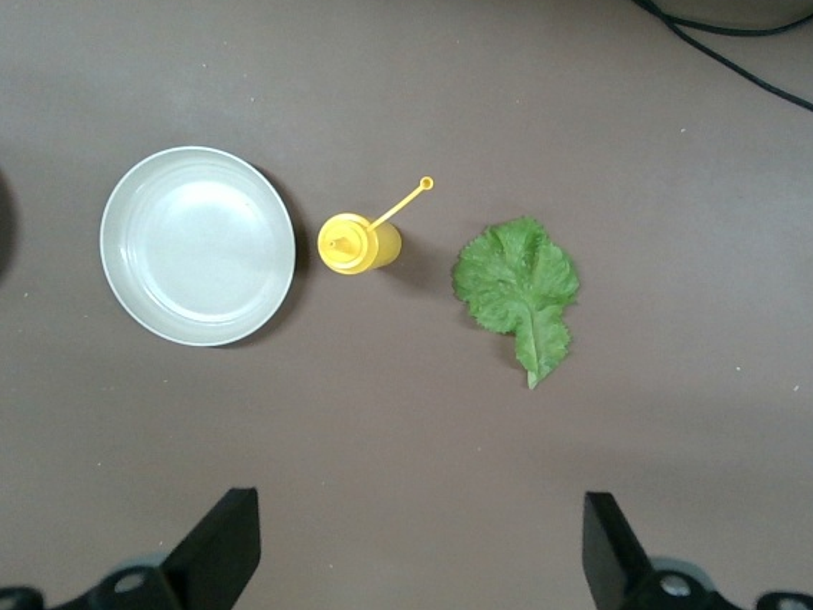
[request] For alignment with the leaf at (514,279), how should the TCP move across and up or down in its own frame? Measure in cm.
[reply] right: 6.6 centimeters and up: 3.7 centimeters
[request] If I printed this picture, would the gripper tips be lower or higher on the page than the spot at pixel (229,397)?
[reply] lower
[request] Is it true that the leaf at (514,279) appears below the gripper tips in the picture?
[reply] no
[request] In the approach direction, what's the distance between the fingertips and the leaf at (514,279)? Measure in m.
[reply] 0.393 meters
